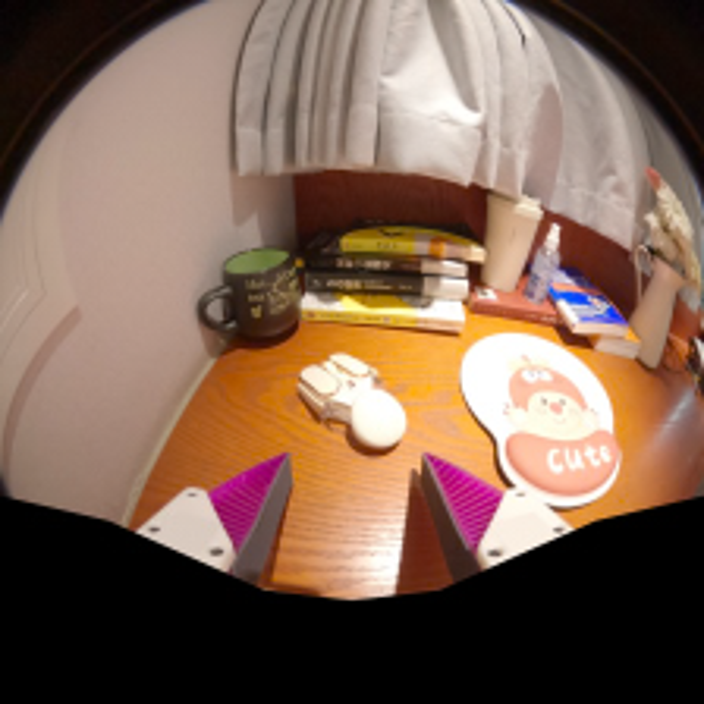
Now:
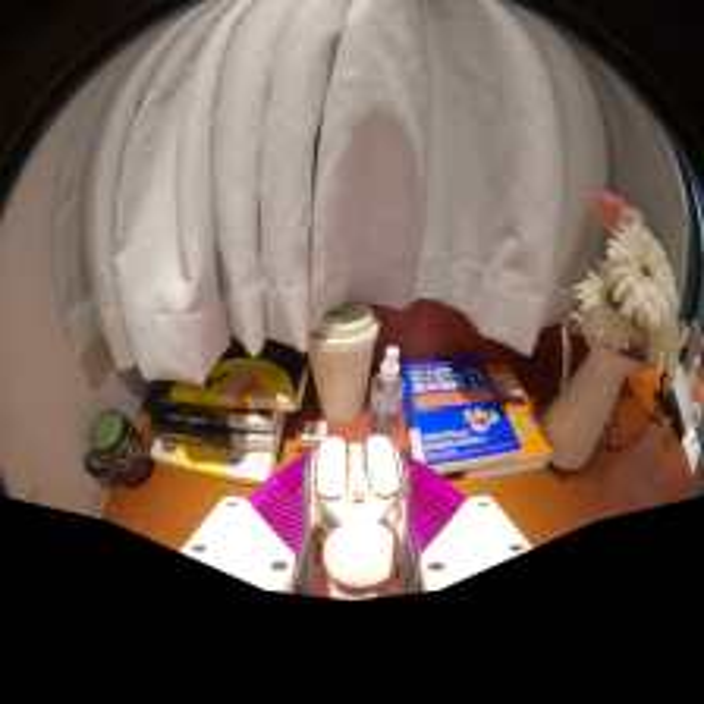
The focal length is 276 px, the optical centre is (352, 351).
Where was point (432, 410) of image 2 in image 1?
[567, 291]
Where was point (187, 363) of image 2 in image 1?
[463, 163]
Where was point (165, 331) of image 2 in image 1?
[448, 134]
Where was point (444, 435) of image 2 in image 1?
[582, 307]
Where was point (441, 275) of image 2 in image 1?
[564, 195]
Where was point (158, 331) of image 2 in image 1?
[440, 133]
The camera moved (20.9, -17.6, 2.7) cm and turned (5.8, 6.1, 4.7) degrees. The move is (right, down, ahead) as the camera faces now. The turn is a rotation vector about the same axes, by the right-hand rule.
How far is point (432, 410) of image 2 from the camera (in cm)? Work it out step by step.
Match in image 1: (567, 291)
Lens distortion: too large to triangulate
Estimated depth ≈ 37.8 cm
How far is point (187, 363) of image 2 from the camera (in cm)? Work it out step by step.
Match in image 1: (463, 163)
Lens distortion: too large to triangulate
Estimated depth ≈ 20.2 cm
